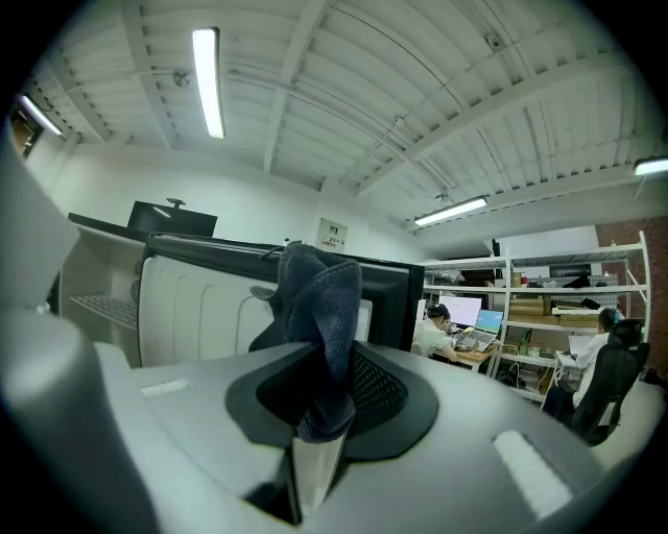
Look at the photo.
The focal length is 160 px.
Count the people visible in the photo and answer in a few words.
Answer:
Two people
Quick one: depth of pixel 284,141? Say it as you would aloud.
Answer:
One hundred seventy-four centimetres
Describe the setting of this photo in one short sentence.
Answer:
It is an indoor workspace with a white beamed ceiling, shelving and desks.
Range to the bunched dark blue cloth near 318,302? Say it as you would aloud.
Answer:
Ten centimetres
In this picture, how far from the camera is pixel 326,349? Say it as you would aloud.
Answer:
Nine centimetres
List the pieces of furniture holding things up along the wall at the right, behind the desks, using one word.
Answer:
Shelves
